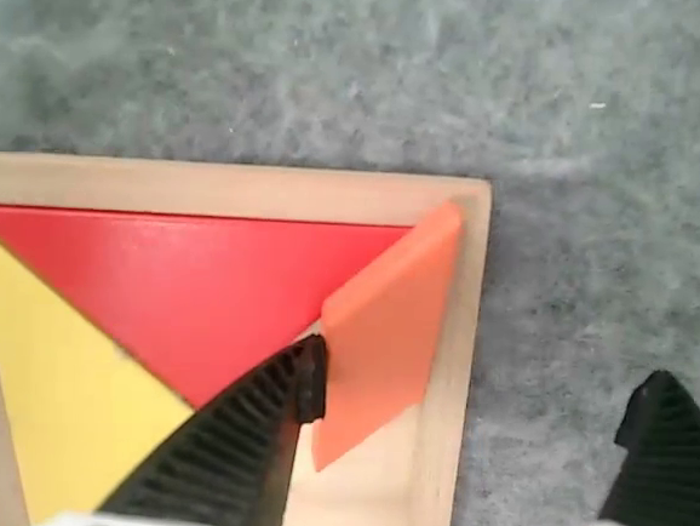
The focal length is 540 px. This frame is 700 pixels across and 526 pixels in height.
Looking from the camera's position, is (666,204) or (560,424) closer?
(666,204)

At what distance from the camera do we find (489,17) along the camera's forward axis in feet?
0.364

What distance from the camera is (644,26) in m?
0.110

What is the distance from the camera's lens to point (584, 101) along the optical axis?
11.5 centimetres

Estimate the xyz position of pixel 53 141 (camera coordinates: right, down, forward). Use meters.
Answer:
(-0.065, -0.027, 0.124)

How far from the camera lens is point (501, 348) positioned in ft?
0.442

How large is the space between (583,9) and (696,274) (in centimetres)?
6.6

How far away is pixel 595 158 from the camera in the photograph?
0.389 ft

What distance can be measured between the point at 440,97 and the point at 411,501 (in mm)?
105

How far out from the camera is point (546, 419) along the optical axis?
0.461 ft

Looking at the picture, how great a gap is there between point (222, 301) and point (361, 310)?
0.032 meters

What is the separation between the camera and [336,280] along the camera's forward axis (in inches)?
4.79

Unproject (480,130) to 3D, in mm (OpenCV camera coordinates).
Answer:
(28, -29, 118)

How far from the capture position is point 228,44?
115 millimetres

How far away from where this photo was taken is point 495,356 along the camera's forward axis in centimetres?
13.6

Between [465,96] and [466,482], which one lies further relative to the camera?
[466,482]

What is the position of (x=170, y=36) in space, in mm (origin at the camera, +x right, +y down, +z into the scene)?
(-37, -47, 116)

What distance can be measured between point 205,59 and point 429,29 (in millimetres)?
47

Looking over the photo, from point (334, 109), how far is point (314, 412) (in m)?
0.064

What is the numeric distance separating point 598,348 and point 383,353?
0.182ft
